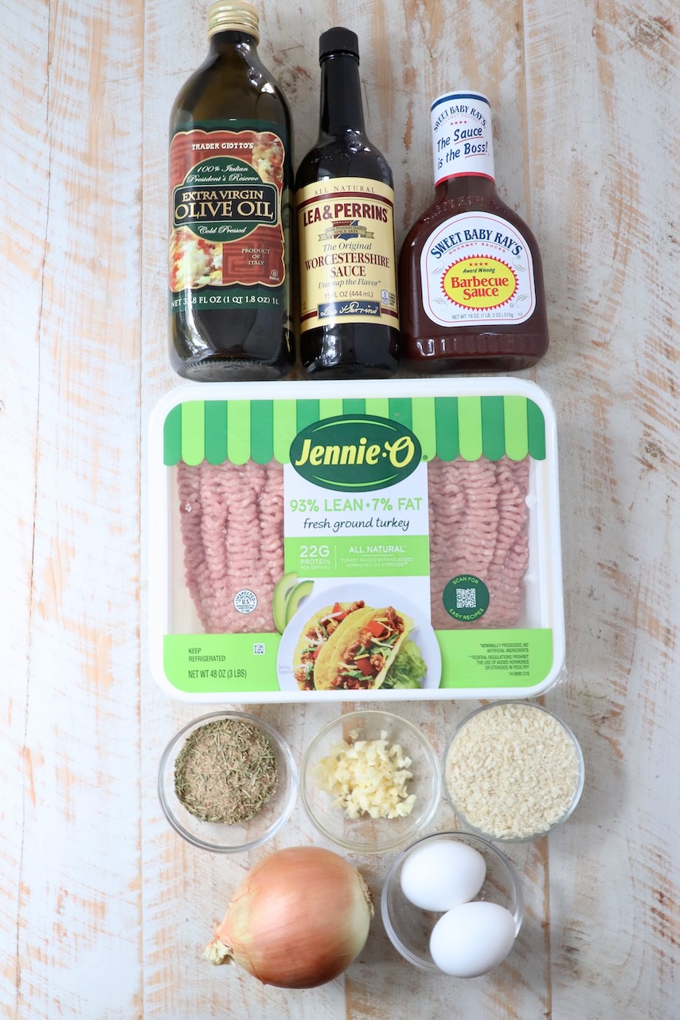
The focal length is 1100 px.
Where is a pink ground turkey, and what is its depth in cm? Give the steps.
Pixel: (257, 536)
Opposite edges: (184, 543), (526, 534)
Span in the image = sqrt((526 - 184)^2 + (543 - 534)^2) = 342 px
True span: about 23.2 cm
Distance = focal length * true span / span in the image = 1100 * 23.2 / 342 = 74.6 cm
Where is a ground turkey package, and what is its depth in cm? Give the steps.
Pixel: (353, 539)
Opposite edges: (149, 543), (559, 539)
Span in the image = sqrt((559 - 149)^2 + (543 - 539)^2) = 410 px
True span: about 27.7 cm
Distance = focal length * true span / span in the image = 1100 * 27.7 / 410 = 74.3 cm
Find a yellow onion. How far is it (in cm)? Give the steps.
Pixel: (295, 918)
Opposite edges: (211, 961), (364, 881)
Span in the image = sqrt((364 - 211)^2 + (961 - 881)^2) = 173 px
True span: about 11.1 cm
Distance = focal length * true span / span in the image = 1100 * 11.1 / 173 = 70.6 cm
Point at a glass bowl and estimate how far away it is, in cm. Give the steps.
Pixel: (513, 771)
Opposite edges: (500, 702), (525, 841)
Span in the image = sqrt((525 - 500)^2 + (841 - 702)^2) = 141 px
True span: about 9.4 cm
Distance = focal length * true span / span in the image = 1100 * 9.4 / 141 = 73.3 cm
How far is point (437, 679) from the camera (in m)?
0.743
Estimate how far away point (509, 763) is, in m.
0.734
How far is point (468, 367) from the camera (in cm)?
78.5
